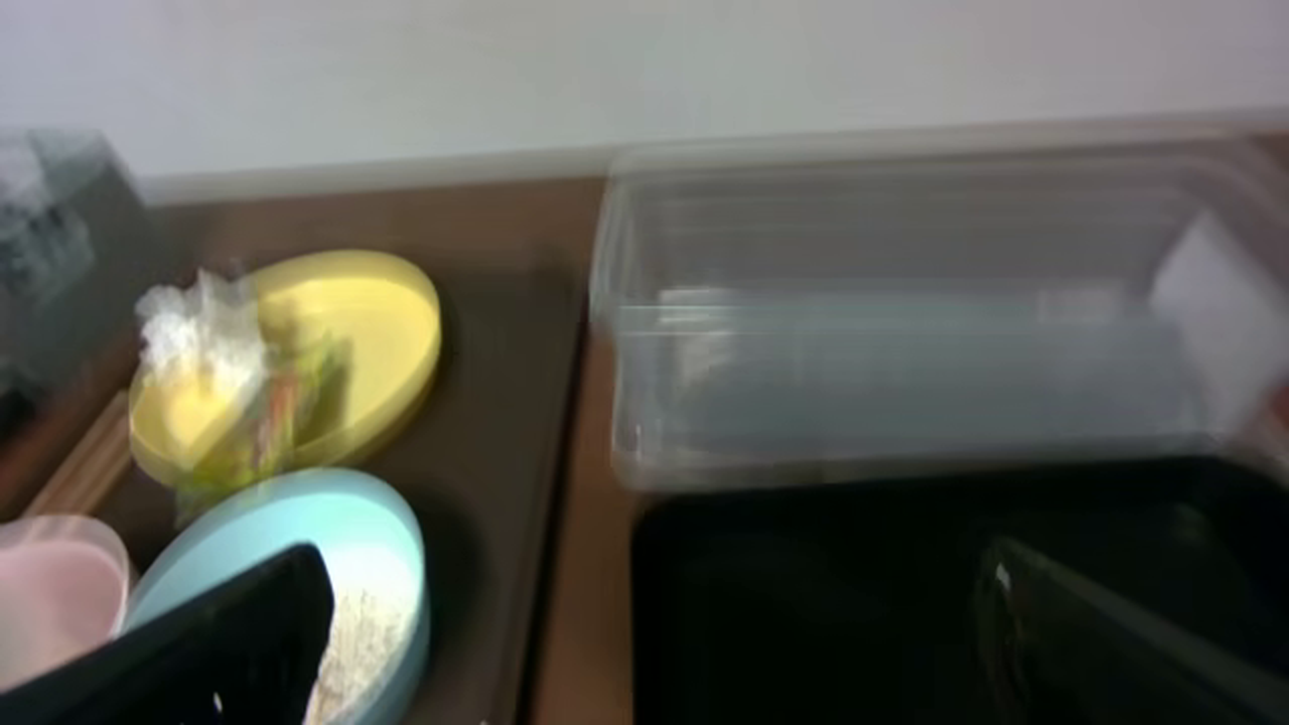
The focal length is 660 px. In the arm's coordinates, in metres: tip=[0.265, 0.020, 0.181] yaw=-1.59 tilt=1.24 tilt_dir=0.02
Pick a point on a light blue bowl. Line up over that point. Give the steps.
Light blue bowl: at (329, 506)
Spot straight below the gripper: below the image
Error right in the image ≈ -0.157 m
Error up in the image ≈ 0.120 m
Image right, in the arm's axes = (cos(yaw), sin(yaw)) = (cos(-1.59), sin(-1.59)) = (-0.019, -1.000)
Image up, in the arm's axes = (-sin(yaw), cos(yaw)) = (1.000, -0.019)
Move = error right × image right + error up × image up = -0.157 × (-0.019, -1.000) + 0.120 × (1.000, -0.019) = (0.123, 0.155) m
New position = tip + move = (0.265, 0.020) + (0.123, 0.155) = (0.388, 0.175) m
Length of the move = √(0.123² + 0.155²) = 0.198 m
Lined up to begin with (within 0.02 m)? 0.198 ≥ 0.02, so no
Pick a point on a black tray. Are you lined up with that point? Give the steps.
Black tray: at (802, 583)
Spot straight below the gripper: below the image
Error right in the image ≈ 0.051 m
Error up in the image ≈ 0.095 m
Image right, in the arm's axes = (cos(yaw), sin(yaw)) = (cos(-1.59), sin(-1.59)) = (-0.019, -1.000)
Image up, in the arm's axes = (-sin(yaw), cos(yaw)) = (1.000, -0.019)
Move = error right × image right + error up × image up = 0.051 × (-0.019, -1.000) + 0.095 × (1.000, -0.019) = (0.094, -0.053) m
New position = tip + move = (0.265, 0.020) + (0.094, -0.053) = (0.359, -0.033) m
Length of the move = √(0.094² + (-0.053)²) = 0.108 m
Lined up (within 0.02 m)? 0.108 ≥ 0.02, so no
